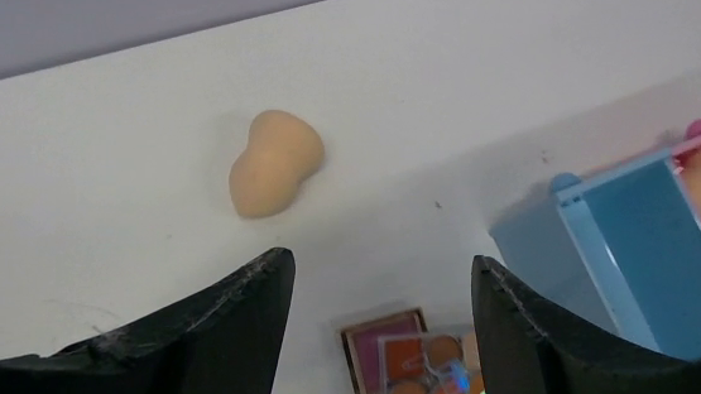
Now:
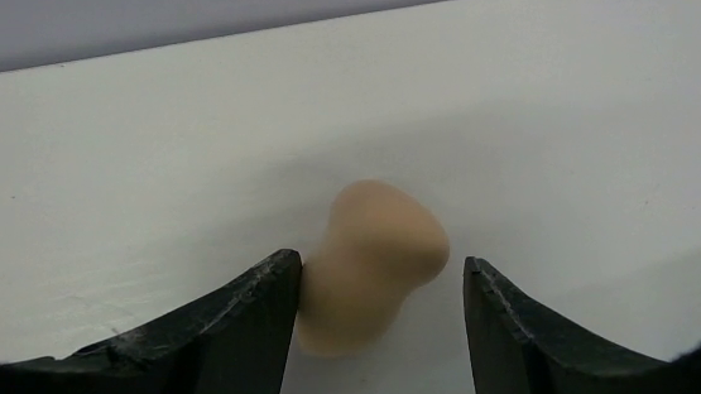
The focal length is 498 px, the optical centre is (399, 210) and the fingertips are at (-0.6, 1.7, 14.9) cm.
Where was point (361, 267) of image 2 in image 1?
[269, 162]
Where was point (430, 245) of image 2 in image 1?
[312, 149]
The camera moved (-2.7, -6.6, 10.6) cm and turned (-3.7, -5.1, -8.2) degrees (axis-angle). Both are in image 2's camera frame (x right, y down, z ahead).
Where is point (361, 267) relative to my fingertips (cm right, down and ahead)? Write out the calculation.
In image 1: (269, 162)
Lens distortion: small
Corrected for the turn = (269, 162) rotated by (3.7, 5.1, 8.2) degrees = (325, 116)
Parallax in y = 116 - 267 = -151 px
Pixels from centre = 116 - 210 = -94 px
Depth = (focal length * move down - pixels from centre * move ahead) / parallax = (498 * (-6.6) - (-94) * 10.6) / (-151) = (-3286.8 - (-996.4)) / (-151) = -2290.4 / (-151) = 15.2 cm
Right of the camera = (x - centre x) * depth / focal length = (361 - 399) * 15.2 / 498 = -1.2 cm
Down from the camera = (y - centre y) * depth / focal length = (267 - 210) * 15.2 / 498 = 1.7 cm
From the fingertips = (right, down, depth) - fingertips = (-1.2, 1.7, 15.2) - (-0.6, 1.7, 14.9) = (-0.6, 0.0, 0.3) cm
Is that point where the fingertips would close? yes
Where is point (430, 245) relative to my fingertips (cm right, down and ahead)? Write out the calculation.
In image 1: (312, 149)
Lens distortion: small
Corrected for the turn = (312, 149) rotated by (3.7, 5.1, 8.2) degrees = (368, 108)
Parallax in y = 108 - 245 = -137 px
Pixels from centre = 108 - 210 = -102 px
Depth = (focal length * move down - pixels from centre * move ahead) / parallax = (498 * (-6.6) - (-102) * 10.6) / (-137) = (-3286.8 - (-1081.2)) / (-137) = -2205.6 / (-137) = 16.1 cm
Right of the camera = (x - centre x) * depth / focal length = (430 - 399) * 16.1 / 498 = 1.0 cm
Down from the camera = (y - centre y) * depth / focal length = (245 - 210) * 16.1 / 498 = 1.1 cm
From the fingertips = (right, down, depth) - fingertips = (1.0, 1.1, 16.1) - (-0.6, 1.7, 14.9) = (1.6, -0.6, 1.2) cm
Is that point where the fingertips would close? maybe
